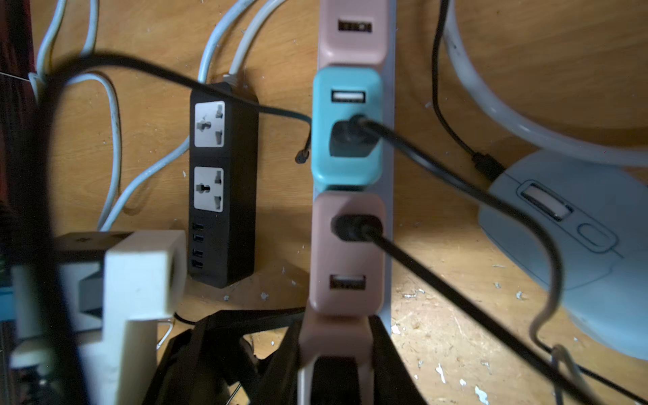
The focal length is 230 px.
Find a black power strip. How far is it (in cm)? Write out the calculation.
Location: (224, 186)
Edge pixels: (189, 189), (256, 190)
Size in the image = sqrt((256 - 189)^2 + (190 - 189)^2) = 67 px
Actual size ≈ 5.7 cm
Distance from the camera = focal length * actual size / size in the image = 230 * 5.7 / 67 = 19.6 cm
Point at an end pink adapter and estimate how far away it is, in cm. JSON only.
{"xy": [334, 336], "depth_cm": 7.1}
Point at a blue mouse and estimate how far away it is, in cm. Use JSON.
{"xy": [578, 246], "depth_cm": 9.9}
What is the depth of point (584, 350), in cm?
12.5
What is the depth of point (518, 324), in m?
0.136
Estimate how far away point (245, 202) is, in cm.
19.5
